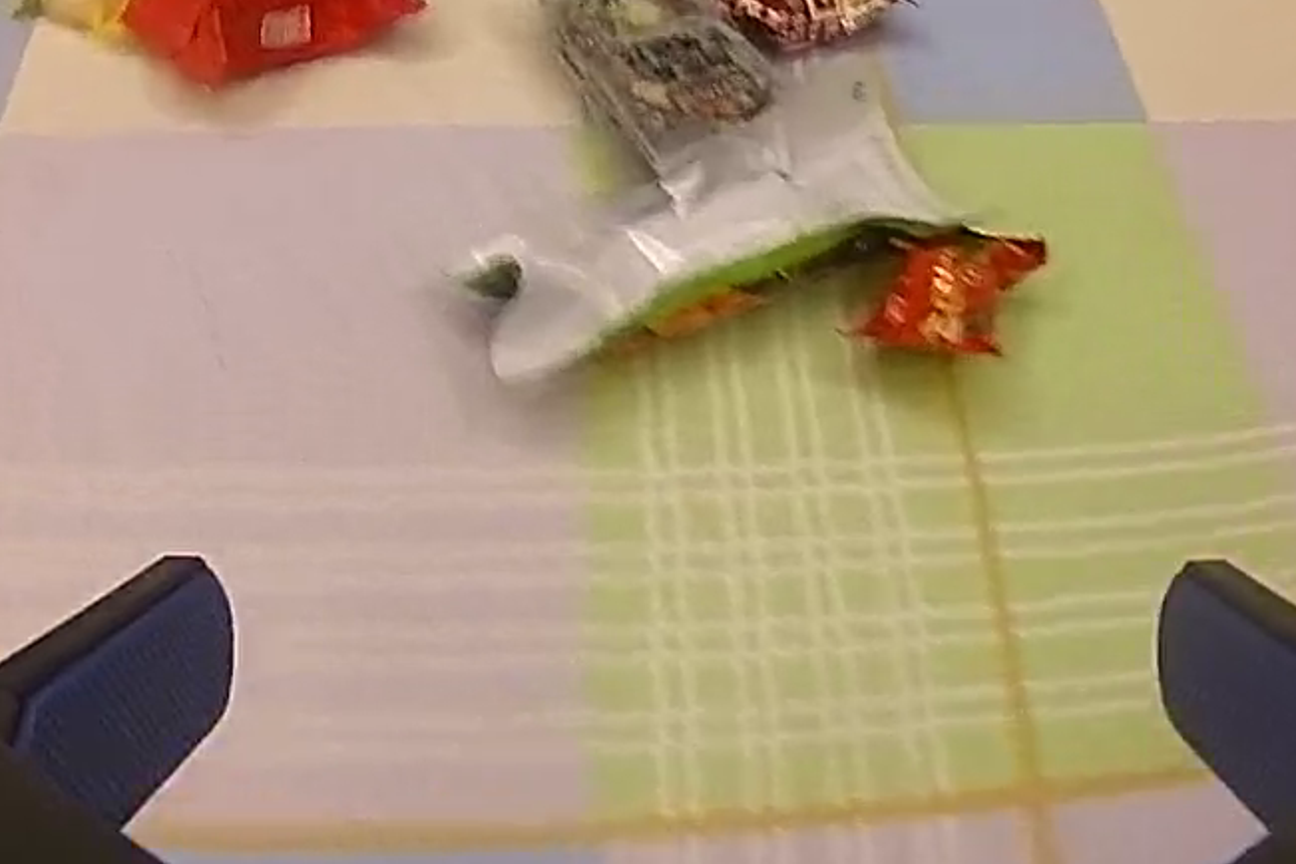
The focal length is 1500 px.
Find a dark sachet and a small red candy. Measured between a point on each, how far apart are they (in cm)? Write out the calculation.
Dark sachet: pixel (659, 60), depth ≈ 34.4 cm
Small red candy: pixel (948, 293), depth ≈ 30.7 cm
Gap across the image ≈ 8.0 cm
Depth gap = 34.4 - 30.7 = 3.7 cm
Distance = sqrt(gap across the image^2 + depth gap^2) = sqrt(8.0^2 + 3.7^2) = 8.8 cm
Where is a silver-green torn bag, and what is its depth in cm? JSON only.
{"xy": [679, 269], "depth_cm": 29.9}
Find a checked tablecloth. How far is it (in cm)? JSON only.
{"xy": [938, 548], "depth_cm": 28.4}
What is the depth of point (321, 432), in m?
0.29
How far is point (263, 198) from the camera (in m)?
0.33
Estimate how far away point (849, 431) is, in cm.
30.2
